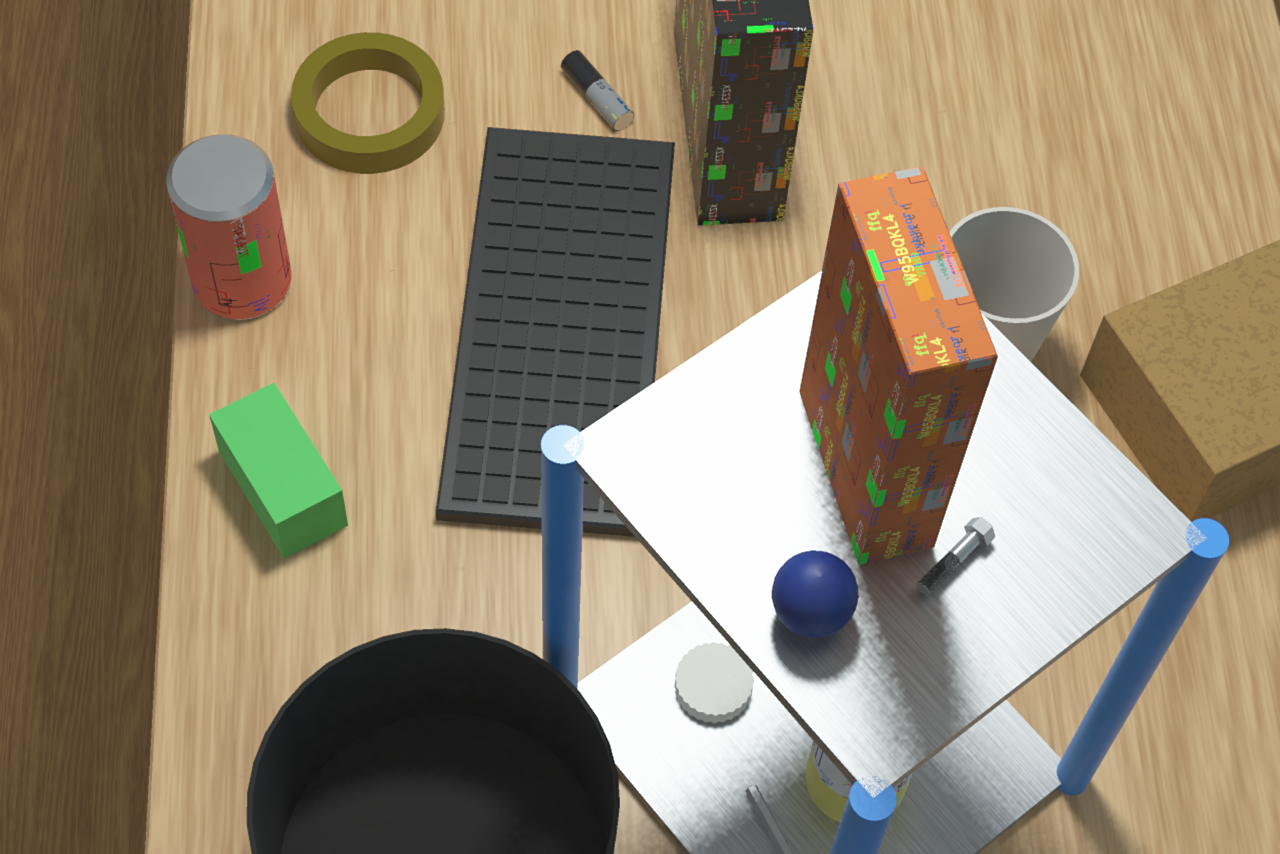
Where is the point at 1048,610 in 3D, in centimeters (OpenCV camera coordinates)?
(19.0, 8.5, 105.1)

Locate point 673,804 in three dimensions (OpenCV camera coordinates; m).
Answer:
(0.020, 0.221, 1.326)

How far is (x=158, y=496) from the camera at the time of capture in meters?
2.478

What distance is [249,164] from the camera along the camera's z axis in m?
1.403

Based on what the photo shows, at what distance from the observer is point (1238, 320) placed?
1.428m

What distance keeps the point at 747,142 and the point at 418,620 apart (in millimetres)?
373

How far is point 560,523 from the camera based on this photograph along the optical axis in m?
1.135

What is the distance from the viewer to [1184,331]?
4.668 feet

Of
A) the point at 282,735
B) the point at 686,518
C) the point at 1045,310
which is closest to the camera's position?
the point at 686,518

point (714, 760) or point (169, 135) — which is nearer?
point (714, 760)

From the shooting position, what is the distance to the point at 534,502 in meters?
1.412

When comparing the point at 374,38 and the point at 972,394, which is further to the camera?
the point at 374,38

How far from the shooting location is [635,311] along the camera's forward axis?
1484 mm

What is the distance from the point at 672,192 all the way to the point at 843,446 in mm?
547

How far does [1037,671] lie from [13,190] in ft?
6.283

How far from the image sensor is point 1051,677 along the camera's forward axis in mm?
1385

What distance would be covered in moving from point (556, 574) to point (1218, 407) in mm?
461

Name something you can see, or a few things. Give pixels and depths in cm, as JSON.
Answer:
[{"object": "cap", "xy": [713, 682], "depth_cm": 135.2}, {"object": "box", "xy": [893, 364], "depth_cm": 92.7}]
